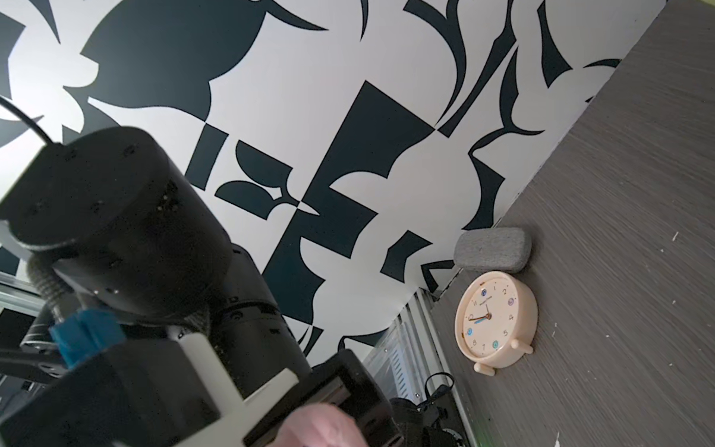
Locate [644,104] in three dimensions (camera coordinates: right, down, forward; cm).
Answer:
(36.5, -13.9, 48.4)

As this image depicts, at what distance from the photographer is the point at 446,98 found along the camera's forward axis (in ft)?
2.033

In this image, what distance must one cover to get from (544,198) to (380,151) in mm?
261

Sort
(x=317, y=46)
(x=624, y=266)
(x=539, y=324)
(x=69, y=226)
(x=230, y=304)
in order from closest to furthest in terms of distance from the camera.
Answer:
(x=69, y=226), (x=230, y=304), (x=624, y=266), (x=539, y=324), (x=317, y=46)

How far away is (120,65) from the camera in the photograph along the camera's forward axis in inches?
21.69

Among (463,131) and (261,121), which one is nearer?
(261,121)

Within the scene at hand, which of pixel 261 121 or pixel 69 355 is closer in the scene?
pixel 69 355

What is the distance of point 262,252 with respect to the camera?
699 millimetres

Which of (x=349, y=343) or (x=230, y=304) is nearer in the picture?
(x=230, y=304)

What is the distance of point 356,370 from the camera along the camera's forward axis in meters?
0.158

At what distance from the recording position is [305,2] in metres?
0.542

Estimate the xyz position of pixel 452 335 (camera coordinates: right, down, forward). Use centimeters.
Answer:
(16.0, 17.6, 64.3)

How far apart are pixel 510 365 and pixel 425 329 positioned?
21.1cm

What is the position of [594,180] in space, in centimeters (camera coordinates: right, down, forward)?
(31.6, -5.2, 50.9)

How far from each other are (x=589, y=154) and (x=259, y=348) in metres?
0.528

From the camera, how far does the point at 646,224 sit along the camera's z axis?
1.381 ft

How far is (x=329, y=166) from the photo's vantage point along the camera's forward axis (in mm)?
646

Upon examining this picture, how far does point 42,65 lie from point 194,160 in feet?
0.630

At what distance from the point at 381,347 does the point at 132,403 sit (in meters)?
0.768

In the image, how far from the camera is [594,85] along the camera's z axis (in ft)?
2.077

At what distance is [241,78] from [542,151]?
495 millimetres

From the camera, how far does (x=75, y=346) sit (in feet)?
0.330

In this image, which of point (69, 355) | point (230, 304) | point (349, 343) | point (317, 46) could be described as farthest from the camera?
point (349, 343)
